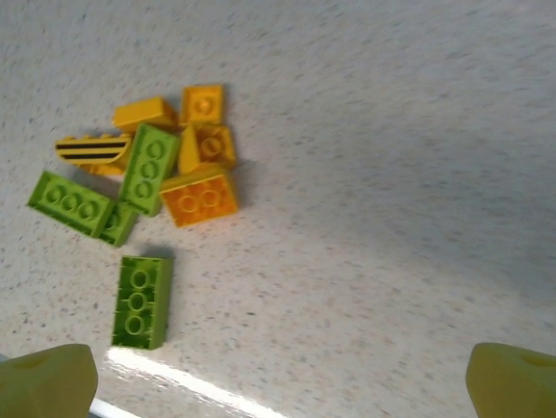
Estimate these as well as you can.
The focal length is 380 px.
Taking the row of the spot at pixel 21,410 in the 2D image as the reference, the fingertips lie above it.
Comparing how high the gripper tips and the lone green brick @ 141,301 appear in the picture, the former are lower.
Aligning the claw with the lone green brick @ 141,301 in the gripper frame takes 10 centimetres left and 10 centimetres down.
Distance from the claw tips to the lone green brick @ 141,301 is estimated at 21 centimetres.
